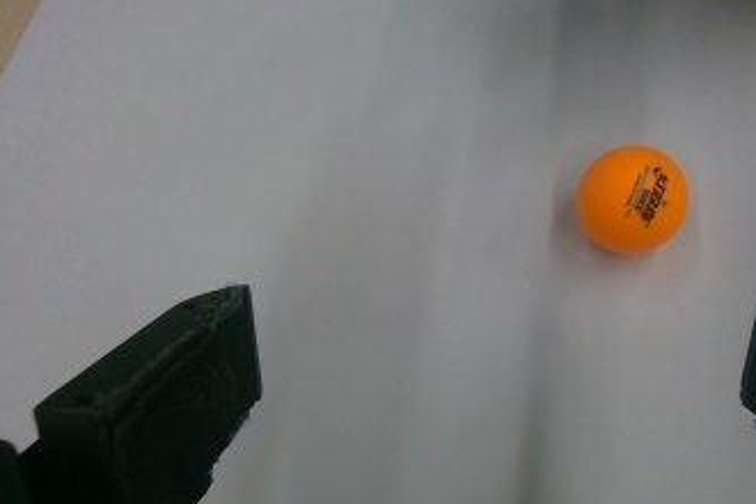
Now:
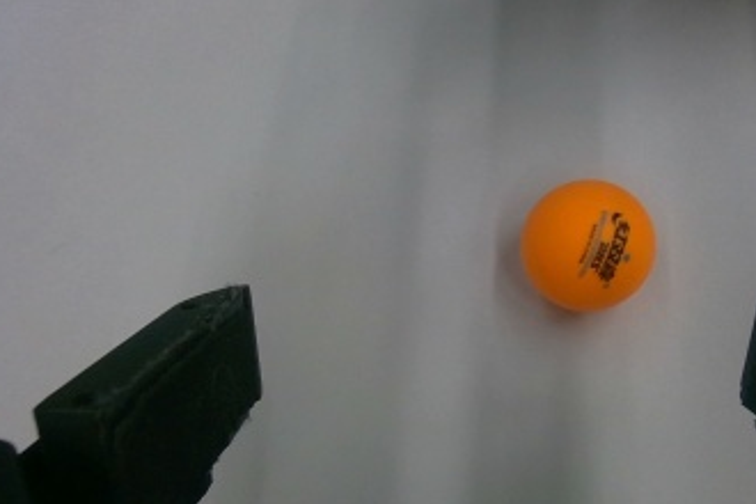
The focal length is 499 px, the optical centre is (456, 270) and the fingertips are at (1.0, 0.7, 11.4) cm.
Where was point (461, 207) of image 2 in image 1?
[523, 174]
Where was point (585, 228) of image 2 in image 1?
[631, 178]
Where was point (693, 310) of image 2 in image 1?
[719, 264]
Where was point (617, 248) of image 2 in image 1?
[657, 194]
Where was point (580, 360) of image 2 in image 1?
[617, 307]
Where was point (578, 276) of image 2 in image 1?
[624, 216]
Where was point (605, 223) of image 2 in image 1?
[648, 174]
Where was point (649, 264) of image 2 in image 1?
[683, 212]
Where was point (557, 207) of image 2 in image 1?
[607, 165]
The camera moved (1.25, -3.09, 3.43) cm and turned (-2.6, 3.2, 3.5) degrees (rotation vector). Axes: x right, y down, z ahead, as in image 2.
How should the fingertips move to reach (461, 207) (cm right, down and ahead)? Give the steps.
Same point in image 1: (523, 174)
Lens distortion: small
Without the rotation = (523, 174) rotated by (2.6, -3.2, -3.5) degrees = (489, 148)
Disparity in y = 148 - 207 = -59 px
Pixels from centre = 148 - 270 = -122 px
Depth = (focal length * move down - pixels from centre * move ahead) / disparity = (499 * (-3.09) - (-122) * 3.43) / (-59) = (-1541.91 - (-418.46)) / (-59) = -1123.45 / (-59) = 19.0 cm
Right of the camera = (x - centre x) * depth / focal length = (461 - 456) * 19.0 / 499 = 0.2 cm
Down from the camera = (y - centre y) * depth / focal length = (207 - 270) * 19.0 / 499 = -2.4 cm
From the fingertips = (right, down, depth) - fingertips = (0.2, -2.4, 19.0) - (1.0, 0.7, 11.4) = (-0.8, -3.1, 7.6) cm
Between the fingers? no
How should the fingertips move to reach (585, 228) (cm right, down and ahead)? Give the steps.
Same point in image 1: (631, 178)
Lens distortion: small
Without the rotation = (631, 178) rotated by (2.6, -3.2, -3.5) degrees = (595, 147)
Disparity in y = 147 - 228 = -81 px
Pixels from centre = 147 - 270 = -123 px
Depth = (focal length * move down - pixels from centre * move ahead) / disparity = (499 * (-3.09) - (-123) * 3.43) / (-81) = (-1541.91 - (-421.89)) / (-81) = -1120.02 / (-81) = 13.8 cm
Right of the camera = (x - centre x) * depth / focal length = (585 - 456) * 13.8 / 499 = 3.6 cm
Down from the camera = (y - centre y) * depth / focal length = (228 - 270) * 13.8 / 499 = -1.2 cm
From the fingertips = (right, down, depth) - fingertips = (3.6, -1.2, 13.8) - (1.0, 0.7, 11.4) = (2.6, -1.9, 2.4) cm
Between the fingers? no
